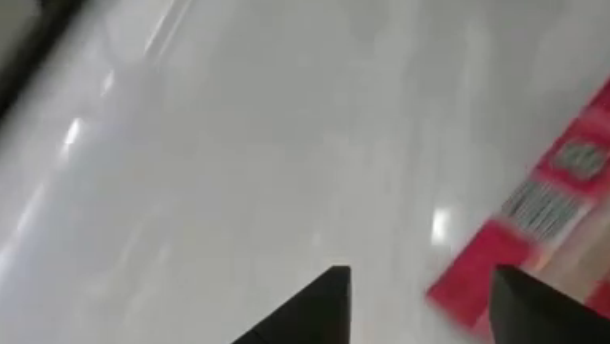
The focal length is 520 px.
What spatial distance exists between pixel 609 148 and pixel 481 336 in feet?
0.337

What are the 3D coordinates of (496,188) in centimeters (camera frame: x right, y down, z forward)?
(9.8, 0.8, 25.3)

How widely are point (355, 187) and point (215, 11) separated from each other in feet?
0.704

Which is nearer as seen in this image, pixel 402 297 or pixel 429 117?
pixel 402 297

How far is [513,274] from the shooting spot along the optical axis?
0.093 meters

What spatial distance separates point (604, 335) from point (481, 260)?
169mm

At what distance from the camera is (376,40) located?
1.138 feet

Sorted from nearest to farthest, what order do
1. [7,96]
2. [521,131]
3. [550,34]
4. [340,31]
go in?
[521,131] < [550,34] < [340,31] < [7,96]

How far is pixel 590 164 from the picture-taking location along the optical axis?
0.723ft

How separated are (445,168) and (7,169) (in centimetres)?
29.9

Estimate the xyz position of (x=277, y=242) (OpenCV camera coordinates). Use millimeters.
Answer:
(-13, 38, 278)

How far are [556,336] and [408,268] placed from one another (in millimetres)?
176

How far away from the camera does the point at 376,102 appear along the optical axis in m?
0.314

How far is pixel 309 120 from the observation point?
32.3 cm

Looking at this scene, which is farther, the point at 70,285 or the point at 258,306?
the point at 70,285

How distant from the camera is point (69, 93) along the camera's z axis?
0.416 meters

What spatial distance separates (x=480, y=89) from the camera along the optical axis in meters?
0.294

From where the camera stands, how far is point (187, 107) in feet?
1.198

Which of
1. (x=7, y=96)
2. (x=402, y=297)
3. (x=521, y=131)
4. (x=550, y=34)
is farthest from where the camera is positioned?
(x=7, y=96)

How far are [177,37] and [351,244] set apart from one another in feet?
0.785

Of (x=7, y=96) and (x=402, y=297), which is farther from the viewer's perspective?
(x=7, y=96)

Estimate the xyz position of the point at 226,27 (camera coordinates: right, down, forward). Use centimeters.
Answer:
(-5.6, -10.7, 40.5)

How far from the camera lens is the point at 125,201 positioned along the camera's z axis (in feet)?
1.086
